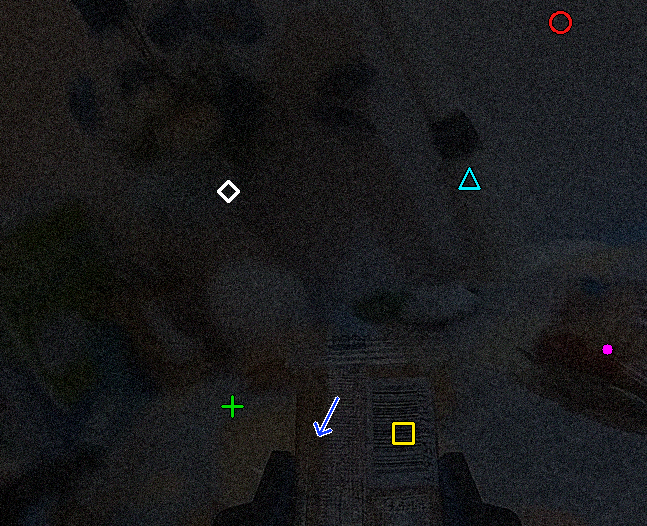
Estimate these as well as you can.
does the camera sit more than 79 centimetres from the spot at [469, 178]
Nope.
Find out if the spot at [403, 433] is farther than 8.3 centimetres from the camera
Yep.
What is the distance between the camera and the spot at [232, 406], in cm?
38.8 centimetres.
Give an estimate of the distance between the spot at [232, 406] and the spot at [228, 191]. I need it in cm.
17.9 centimetres.
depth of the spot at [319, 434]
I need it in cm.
11.7 centimetres.
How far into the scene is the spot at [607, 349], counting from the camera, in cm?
18.9 centimetres.
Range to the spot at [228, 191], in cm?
41.3 centimetres.
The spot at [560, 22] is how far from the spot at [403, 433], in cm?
37.0 centimetres.
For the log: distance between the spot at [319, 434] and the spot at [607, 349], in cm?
14.5 centimetres.
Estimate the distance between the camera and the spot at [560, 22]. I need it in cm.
33.6 centimetres.
